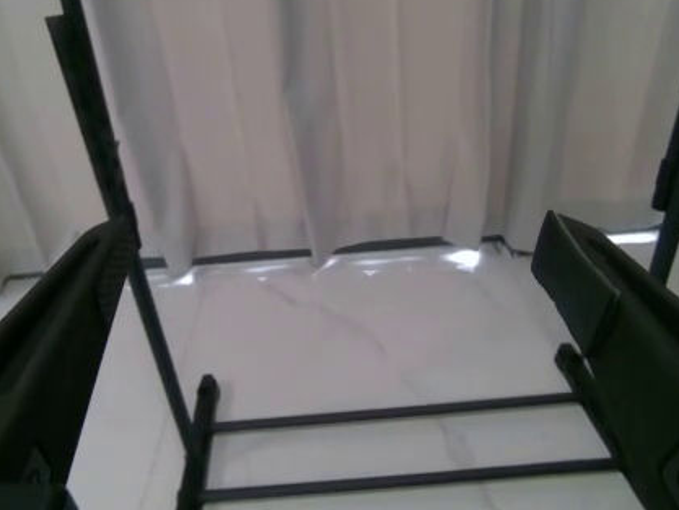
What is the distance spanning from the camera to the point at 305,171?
1251 mm

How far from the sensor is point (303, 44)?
44.22 inches

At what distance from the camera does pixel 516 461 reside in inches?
35.69

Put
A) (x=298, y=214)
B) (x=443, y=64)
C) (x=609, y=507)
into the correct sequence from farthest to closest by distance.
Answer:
(x=298, y=214) → (x=443, y=64) → (x=609, y=507)

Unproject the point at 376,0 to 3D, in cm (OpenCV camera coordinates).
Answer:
(7.7, -53.2, 109.9)

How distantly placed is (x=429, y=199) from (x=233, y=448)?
0.780 m

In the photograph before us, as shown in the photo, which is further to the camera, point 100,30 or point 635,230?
point 635,230

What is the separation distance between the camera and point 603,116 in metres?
1.262

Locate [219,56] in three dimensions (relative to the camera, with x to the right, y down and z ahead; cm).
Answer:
(-26.7, -44.1, 113.8)

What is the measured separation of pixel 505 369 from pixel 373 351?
264mm

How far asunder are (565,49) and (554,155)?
0.236m

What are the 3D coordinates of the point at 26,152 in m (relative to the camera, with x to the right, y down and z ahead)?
(-0.783, -0.258, 1.249)

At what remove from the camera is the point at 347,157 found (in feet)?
4.291

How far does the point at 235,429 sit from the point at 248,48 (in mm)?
791

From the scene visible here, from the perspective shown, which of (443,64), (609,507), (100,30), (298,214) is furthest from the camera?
(298,214)

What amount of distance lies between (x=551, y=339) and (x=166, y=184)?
945mm

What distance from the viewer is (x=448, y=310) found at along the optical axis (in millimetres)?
1248

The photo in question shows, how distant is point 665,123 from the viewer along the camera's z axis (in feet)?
4.179

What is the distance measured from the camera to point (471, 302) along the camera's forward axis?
126.6 cm

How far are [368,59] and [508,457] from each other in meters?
0.842

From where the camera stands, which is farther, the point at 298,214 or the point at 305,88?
the point at 298,214

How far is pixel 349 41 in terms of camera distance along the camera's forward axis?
1.149 m
